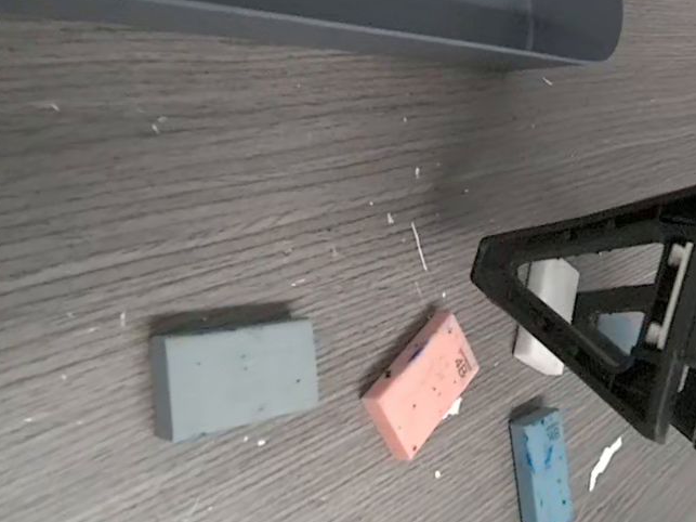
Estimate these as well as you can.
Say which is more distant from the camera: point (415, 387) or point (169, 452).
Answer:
point (415, 387)
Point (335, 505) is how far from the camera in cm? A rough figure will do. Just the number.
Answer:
23
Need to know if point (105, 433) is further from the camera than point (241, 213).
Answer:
No
